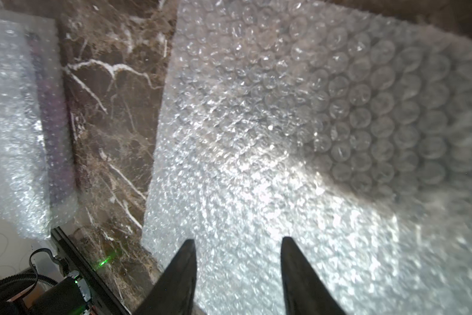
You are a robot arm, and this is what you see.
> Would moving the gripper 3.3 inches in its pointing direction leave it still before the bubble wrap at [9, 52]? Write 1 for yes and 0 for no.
1
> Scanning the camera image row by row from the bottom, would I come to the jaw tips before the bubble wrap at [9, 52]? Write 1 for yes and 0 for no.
1
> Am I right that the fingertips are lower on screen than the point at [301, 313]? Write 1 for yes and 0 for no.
0
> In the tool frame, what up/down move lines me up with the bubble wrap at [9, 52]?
2.6 inches up
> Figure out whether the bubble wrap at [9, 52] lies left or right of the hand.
left
